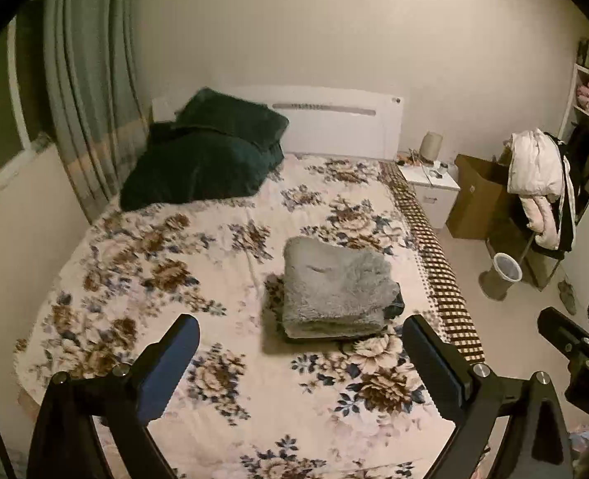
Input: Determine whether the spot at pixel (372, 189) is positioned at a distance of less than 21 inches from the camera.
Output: No.
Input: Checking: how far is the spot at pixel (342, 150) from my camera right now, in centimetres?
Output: Maybe 161.0 centimetres.
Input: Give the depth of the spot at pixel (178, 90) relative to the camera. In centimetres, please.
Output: I'd say 143.0 centimetres.
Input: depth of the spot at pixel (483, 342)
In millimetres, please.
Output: Depth: 1083 millimetres.
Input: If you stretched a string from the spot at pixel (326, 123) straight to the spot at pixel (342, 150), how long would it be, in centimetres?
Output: Straight line: 21.2 centimetres.
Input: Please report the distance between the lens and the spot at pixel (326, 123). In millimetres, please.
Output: That's 1525 millimetres.
